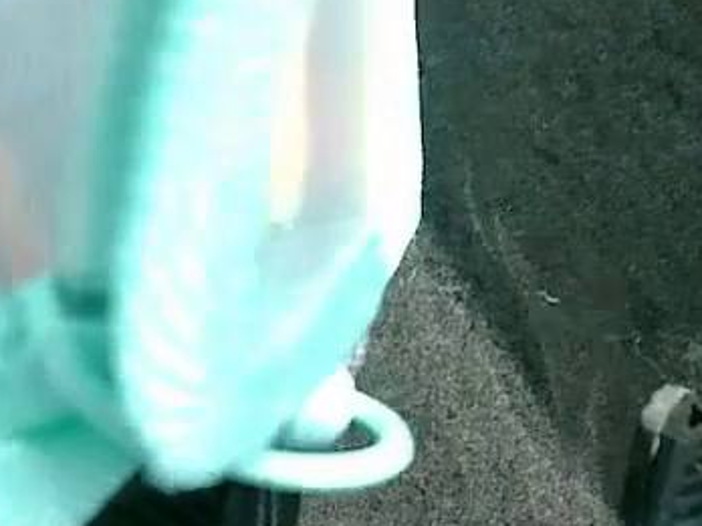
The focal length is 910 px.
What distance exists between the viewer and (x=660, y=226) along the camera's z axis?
0.255m

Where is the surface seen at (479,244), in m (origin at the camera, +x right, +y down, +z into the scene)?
(0.035, -0.005, 0.249)

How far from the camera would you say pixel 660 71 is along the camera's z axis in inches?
9.86

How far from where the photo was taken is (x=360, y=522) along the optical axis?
9.99 inches

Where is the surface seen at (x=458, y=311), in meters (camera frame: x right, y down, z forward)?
(0.030, 0.013, 0.250)

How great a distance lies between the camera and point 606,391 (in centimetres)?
25.7

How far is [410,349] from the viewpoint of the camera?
0.250 meters

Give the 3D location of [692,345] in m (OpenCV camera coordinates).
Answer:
(0.098, 0.024, 0.260)

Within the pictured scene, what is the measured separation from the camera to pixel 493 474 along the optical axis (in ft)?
0.840

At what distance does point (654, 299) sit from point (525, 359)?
41 millimetres

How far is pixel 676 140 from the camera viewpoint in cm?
25.3

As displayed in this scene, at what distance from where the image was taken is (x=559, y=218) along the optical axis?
0.251 metres

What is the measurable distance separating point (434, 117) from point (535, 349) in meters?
0.070

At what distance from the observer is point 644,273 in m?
0.256
